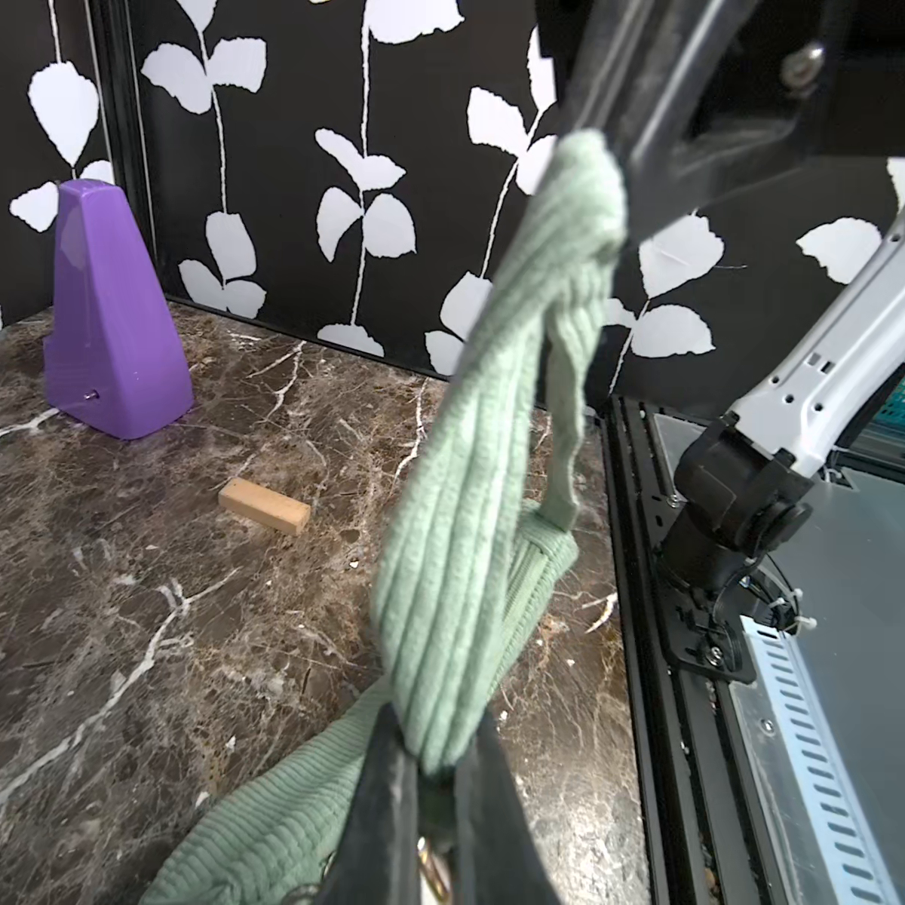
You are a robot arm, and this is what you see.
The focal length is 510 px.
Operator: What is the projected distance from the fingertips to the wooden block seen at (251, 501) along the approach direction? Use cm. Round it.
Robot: 30
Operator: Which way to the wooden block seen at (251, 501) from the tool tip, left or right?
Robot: left
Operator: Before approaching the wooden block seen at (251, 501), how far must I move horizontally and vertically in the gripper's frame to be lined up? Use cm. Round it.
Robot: 16 left, then 15 down
